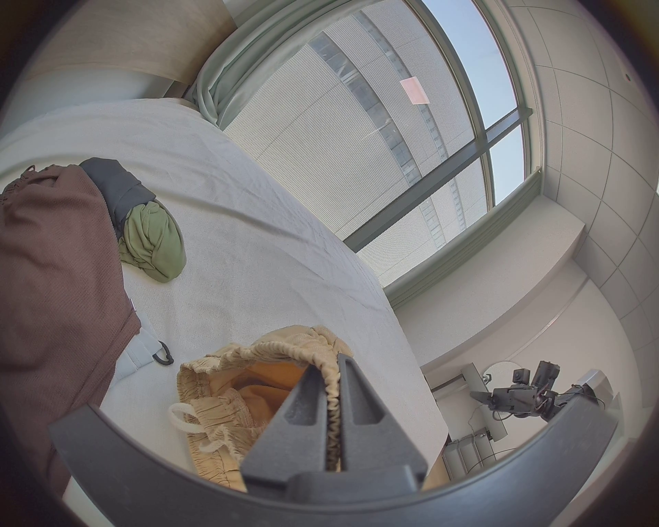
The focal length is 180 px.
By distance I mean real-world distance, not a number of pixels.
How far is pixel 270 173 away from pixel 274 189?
0.35 meters

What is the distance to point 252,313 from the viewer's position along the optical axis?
31.3 cm

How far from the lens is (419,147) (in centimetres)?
115.5

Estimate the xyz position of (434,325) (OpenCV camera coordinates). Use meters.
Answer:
(1.184, 0.691, 1.734)

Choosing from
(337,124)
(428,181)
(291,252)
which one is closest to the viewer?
(291,252)

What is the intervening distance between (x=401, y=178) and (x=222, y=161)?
130.7 centimetres

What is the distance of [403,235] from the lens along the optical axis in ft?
5.15

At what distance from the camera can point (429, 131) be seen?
107.0cm

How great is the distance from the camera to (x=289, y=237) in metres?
0.65

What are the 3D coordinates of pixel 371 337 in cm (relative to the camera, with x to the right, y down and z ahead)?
(17.4, 30.1, 67.6)

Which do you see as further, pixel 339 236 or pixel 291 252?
pixel 339 236

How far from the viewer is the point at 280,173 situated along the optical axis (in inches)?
43.47

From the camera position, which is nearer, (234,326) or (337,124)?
(234,326)

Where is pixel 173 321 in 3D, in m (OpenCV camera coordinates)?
(-0.211, 0.079, 0.187)

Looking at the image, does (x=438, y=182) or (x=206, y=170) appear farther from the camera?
(x=438, y=182)

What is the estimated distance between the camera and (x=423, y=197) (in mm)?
1311

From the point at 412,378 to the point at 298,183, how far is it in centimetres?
138.8

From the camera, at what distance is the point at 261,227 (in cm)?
52.3

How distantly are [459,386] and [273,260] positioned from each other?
256.3 centimetres

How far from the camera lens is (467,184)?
1.33m

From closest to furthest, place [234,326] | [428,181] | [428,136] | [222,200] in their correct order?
[234,326], [222,200], [428,136], [428,181]

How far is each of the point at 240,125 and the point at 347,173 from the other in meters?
0.79

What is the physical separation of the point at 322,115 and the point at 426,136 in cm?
83.6
